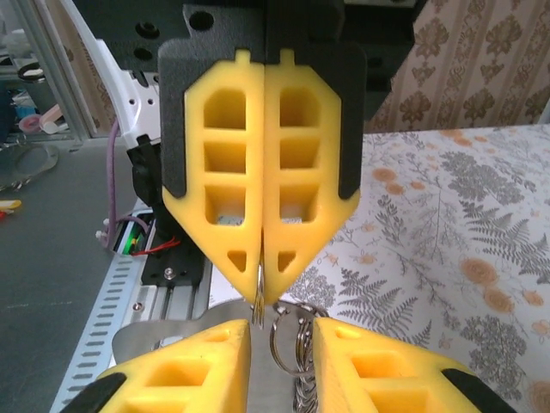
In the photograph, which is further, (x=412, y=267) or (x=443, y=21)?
(x=443, y=21)

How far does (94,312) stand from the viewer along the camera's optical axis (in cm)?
37.1

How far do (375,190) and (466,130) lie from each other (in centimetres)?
29.9

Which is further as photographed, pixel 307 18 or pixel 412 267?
pixel 412 267

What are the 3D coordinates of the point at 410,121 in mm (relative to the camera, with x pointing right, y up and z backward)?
(296, 188, -743)

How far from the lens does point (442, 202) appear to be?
50.0 centimetres

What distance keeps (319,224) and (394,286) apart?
0.336m

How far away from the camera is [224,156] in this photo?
8.8 cm

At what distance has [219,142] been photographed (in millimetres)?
83

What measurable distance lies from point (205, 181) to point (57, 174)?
63.1 cm

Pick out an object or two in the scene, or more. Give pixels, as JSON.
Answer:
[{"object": "short chain", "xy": [301, 397]}]

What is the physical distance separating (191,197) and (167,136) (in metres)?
0.016

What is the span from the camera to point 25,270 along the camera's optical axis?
0.421m

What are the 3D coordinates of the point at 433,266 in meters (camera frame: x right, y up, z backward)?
(0.190, -0.073, -0.407)

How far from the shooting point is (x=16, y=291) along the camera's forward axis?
39.6 centimetres

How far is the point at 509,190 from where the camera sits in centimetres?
51.6

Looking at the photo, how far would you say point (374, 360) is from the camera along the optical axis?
72 mm

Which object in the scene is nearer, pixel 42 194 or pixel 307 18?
pixel 307 18
